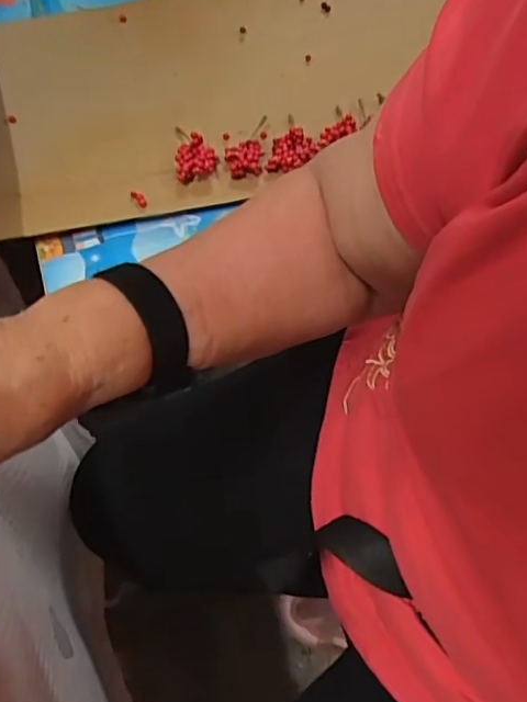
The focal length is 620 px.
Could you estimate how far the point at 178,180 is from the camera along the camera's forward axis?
0.687 metres

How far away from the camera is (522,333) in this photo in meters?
0.208

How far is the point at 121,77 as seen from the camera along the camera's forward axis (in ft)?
2.442

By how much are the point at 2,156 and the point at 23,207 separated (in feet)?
0.232

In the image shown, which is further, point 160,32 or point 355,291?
point 160,32

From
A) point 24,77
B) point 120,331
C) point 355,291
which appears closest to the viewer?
point 120,331

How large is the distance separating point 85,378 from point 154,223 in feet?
1.390

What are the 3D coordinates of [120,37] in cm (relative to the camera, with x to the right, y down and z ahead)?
(-17.9, -38.9, 77.3)

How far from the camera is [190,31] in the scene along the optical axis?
2.575 ft

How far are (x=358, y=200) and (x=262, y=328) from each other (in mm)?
81

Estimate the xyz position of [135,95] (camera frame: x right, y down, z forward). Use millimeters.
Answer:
(-152, -302, 736)

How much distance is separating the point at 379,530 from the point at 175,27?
0.699 metres

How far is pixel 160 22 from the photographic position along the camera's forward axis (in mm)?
791

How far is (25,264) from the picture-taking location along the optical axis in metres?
0.870

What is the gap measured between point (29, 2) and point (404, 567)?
32.24 inches

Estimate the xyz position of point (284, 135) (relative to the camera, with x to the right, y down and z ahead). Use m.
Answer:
(0.023, -0.242, 0.703)

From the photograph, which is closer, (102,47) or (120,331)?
(120,331)

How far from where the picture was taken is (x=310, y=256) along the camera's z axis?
1.068ft

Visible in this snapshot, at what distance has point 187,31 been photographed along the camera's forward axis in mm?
784

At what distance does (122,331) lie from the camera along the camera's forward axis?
0.287 metres

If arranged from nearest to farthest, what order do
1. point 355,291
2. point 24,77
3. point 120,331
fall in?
point 120,331, point 355,291, point 24,77

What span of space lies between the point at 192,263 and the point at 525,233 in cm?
16.4
